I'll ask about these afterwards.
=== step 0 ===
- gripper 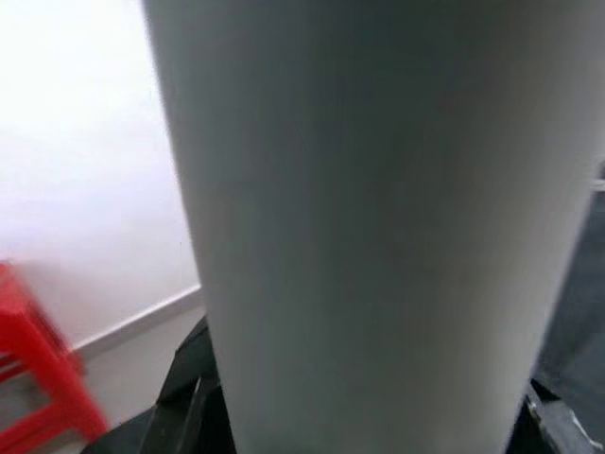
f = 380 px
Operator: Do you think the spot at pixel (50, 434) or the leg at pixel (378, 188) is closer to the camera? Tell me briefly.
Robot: The leg at pixel (378, 188) sits closer.
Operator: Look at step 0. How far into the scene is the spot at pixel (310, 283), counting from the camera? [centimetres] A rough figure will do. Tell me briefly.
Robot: That's 5 cm.
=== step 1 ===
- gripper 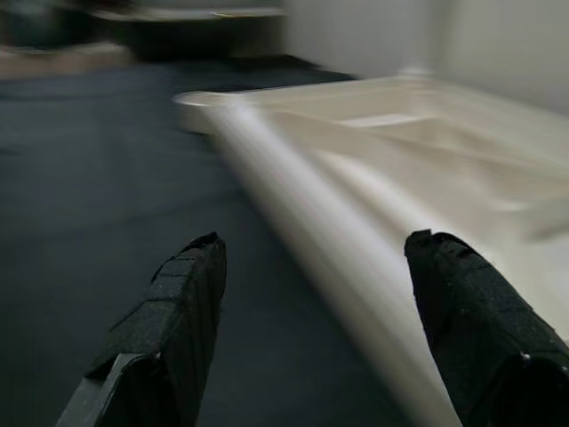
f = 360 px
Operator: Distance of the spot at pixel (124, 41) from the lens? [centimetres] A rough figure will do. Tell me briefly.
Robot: 83 cm or so.
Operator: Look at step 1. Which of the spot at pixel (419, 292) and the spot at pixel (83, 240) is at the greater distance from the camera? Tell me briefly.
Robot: The spot at pixel (83, 240) is further.
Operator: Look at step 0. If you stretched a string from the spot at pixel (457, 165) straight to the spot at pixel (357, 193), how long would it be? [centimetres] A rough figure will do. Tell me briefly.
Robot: Straight line: 1 cm.
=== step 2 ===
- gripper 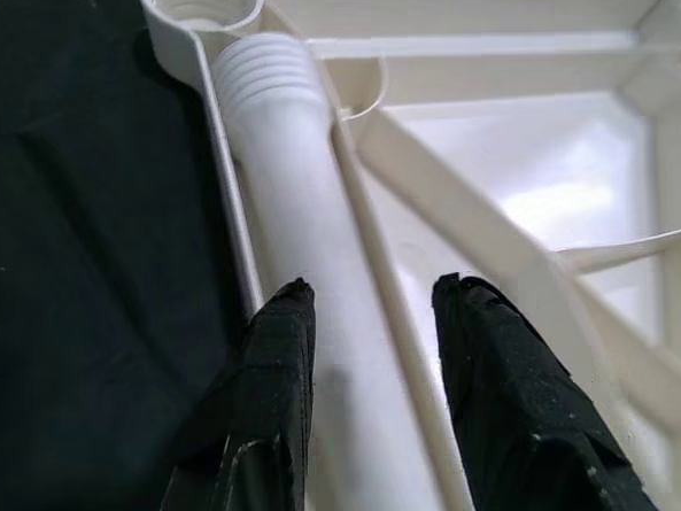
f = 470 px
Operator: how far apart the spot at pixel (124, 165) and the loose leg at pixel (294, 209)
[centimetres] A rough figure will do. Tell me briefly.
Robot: The distance is about 9 cm.
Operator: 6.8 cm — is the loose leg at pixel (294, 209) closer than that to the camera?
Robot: no
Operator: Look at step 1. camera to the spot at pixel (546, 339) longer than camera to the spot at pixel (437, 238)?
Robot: no
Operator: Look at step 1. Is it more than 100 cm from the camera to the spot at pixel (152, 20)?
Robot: no
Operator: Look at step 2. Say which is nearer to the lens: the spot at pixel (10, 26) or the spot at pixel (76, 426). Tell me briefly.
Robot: the spot at pixel (76, 426)
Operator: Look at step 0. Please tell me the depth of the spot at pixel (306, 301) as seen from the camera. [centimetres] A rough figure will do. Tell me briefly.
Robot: I'd say 5 cm.
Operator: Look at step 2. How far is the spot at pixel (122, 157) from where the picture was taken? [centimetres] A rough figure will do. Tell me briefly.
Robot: It's about 21 cm away.
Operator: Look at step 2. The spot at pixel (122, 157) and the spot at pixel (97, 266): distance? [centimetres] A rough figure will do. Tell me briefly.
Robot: That's roughly 5 cm.
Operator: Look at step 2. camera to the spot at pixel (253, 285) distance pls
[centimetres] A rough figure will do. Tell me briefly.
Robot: Approximately 16 cm.
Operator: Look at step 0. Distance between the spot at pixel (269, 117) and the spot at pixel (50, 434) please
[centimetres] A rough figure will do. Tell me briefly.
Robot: 119 cm
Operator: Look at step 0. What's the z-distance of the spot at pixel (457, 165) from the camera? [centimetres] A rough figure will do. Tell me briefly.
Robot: I'd estimate 4 cm.
